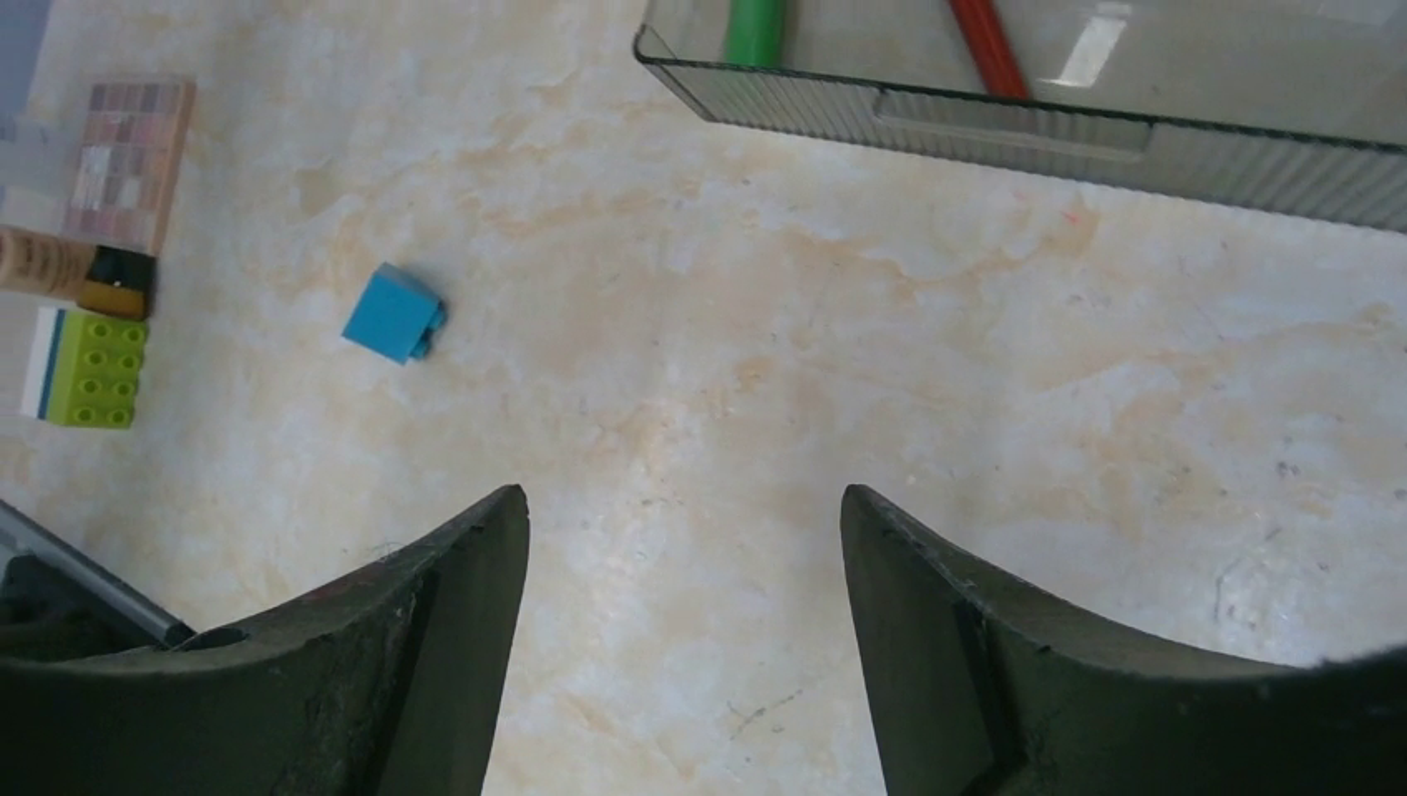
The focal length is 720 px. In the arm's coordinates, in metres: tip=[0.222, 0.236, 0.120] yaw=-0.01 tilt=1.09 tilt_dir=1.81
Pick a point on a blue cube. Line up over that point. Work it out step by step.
Blue cube: pixel (397, 315)
Going straight down, the gripper lands at: (824, 509)
Error right in the image ≈ -0.178 m
Error up in the image ≈ 0.082 m
Image right, in the arm's axes = (cos(yaw), sin(yaw)) = (cos(-0.01), sin(-0.01)) = (1.000, -0.010)
Image up, in the arm's axes = (-sin(yaw), cos(yaw)) = (0.010, 1.000)
Move = error right × image right + error up × image up = -0.178 × (1.000, -0.010) + 0.082 × (0.010, 1.000) = (-0.177, 0.084) m
Target = tip + move = (0.222, 0.236) + (-0.177, 0.084) = (0.045, 0.320) m
Length of the move = √((-0.177)² + 0.084²) = 0.196 m
Already lined up (within 0.02 m)? 0.196 ≥ 0.02, so no
